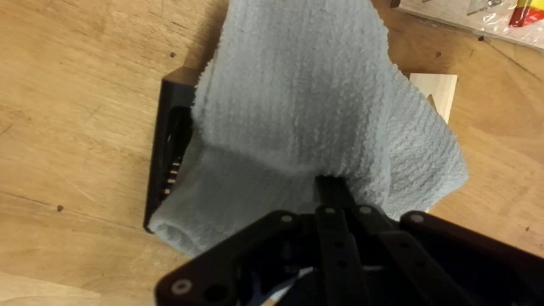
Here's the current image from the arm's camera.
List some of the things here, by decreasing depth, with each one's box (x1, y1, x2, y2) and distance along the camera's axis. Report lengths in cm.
light wooden block: [409, 74, 457, 123]; 30.0 cm
light wooden block: [391, 0, 544, 50]; 28.7 cm

